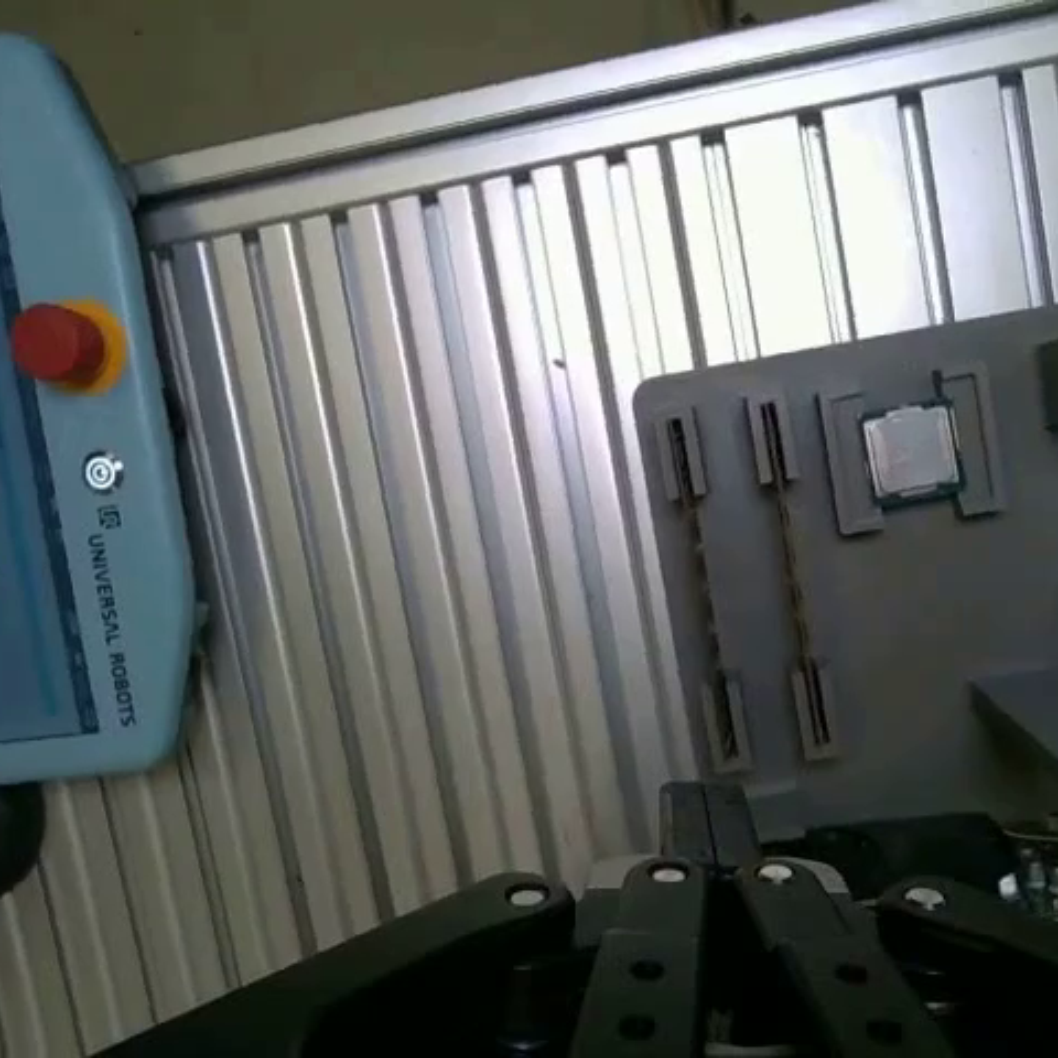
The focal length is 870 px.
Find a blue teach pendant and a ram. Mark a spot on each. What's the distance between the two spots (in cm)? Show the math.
Blue teach pendant: at (20, 417), depth ~ 34.6 cm
Ram: at (704, 585), depth ~ 35.8 cm
Difference across the image ~ 28.3 cm
Depth difference = 35.8 - 34.6 = 1.2 cm
Straight-line distance = sqrt(difference across the image**2 + depth difference**2) = sqrt(28.3**2 + 1.2**2) = 28.3 cm
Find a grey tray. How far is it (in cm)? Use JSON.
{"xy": [900, 640], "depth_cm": 35.2}
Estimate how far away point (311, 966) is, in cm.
9.0
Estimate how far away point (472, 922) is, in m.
0.099
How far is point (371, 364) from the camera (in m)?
0.370
